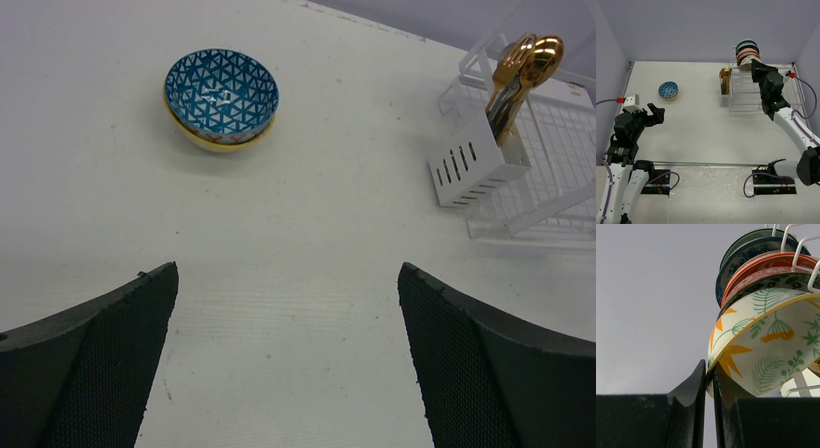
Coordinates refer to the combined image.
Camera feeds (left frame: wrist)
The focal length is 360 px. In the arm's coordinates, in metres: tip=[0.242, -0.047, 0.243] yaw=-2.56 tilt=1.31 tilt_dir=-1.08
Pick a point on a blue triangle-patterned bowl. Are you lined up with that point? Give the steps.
Blue triangle-patterned bowl: pixel (220, 93)
Where the gripper would land if lowered vertically: (212, 353)
Error right in the image ≈ -0.025 m (as if seen from straight overhead; perspective puts the point's pixel right of the landing spot)
Error up in the image ≈ 0.287 m
Image right, in the arm's axes = (cos(yaw), sin(yaw)) = (cos(-2.56), sin(-2.56)) = (-0.836, -0.549)
Image up, in the arm's axes = (-sin(yaw), cos(yaw)) = (0.549, -0.836)
Move = error right × image right + error up × image up = -0.025 × (-0.836, -0.549) + 0.287 × (0.549, -0.836) = (0.178, -0.226) m
Target = tip + move = (0.242, -0.047) + (0.178, -0.226) = (0.420, -0.273) m
Distance to move = √(0.178² + (-0.226)²) = 0.288 m
Lined up (within 0.02 m)? 0.288 ≥ 0.02, so no
